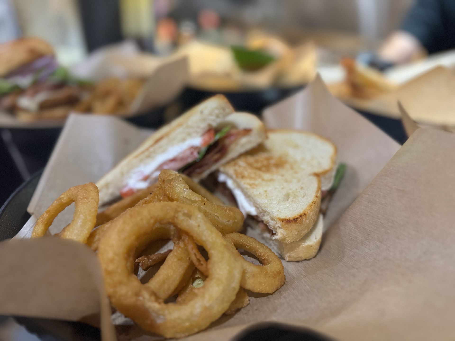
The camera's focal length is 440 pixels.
Grasp planning: width of the bread slice with grill marks at <283, 181>? Answer: 2.8 inches.
